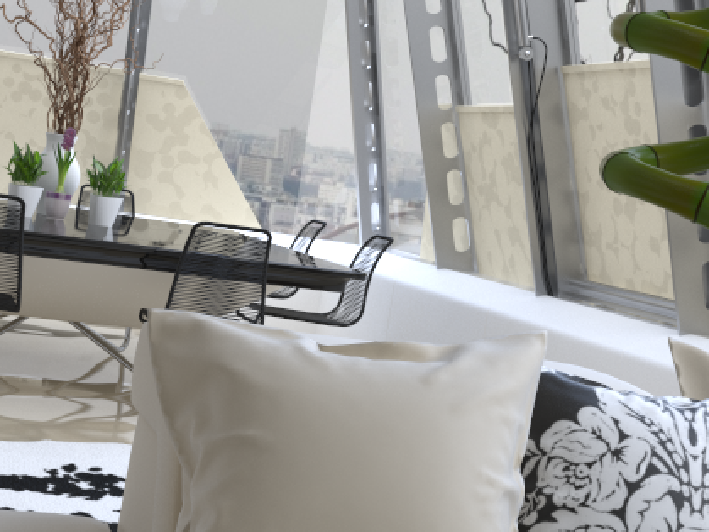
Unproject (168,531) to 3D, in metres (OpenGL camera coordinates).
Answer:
(-0.28, -0.41, -2.39)

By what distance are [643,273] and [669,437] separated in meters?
4.99

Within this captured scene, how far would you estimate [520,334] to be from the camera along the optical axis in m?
2.33

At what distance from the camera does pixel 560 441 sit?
2264 millimetres

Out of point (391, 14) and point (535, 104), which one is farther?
point (391, 14)

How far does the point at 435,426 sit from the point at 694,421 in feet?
1.46

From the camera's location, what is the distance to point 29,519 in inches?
107

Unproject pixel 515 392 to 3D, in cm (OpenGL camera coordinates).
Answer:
(24, -19, -222)

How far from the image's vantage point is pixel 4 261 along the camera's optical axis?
689cm

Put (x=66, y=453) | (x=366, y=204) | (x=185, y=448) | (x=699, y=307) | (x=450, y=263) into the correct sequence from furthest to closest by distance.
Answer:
(x=366, y=204) > (x=450, y=263) > (x=699, y=307) > (x=66, y=453) > (x=185, y=448)

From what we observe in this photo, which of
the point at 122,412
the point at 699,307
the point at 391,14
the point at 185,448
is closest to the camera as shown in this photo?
the point at 185,448

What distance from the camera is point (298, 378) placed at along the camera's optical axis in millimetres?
2151

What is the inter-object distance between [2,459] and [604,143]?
331 cm

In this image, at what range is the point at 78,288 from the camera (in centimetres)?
711

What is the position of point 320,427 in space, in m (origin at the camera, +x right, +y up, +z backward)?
(-0.04, -0.22, -2.09)

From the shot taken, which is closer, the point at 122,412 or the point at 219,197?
the point at 122,412

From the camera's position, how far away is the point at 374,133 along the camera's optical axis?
10940 mm

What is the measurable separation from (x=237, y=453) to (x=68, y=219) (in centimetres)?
613

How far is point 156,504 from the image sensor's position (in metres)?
2.47

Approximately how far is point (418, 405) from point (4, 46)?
30.1 feet

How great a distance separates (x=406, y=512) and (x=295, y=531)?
0.49 feet

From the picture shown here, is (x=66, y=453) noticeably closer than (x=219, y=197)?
Yes

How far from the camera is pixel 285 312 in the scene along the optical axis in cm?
791
